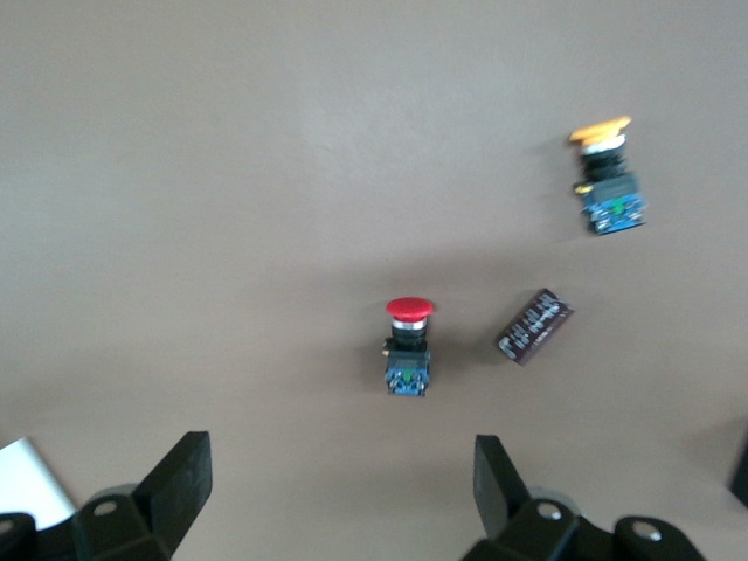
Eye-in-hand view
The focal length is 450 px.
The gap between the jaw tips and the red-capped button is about 211 mm.
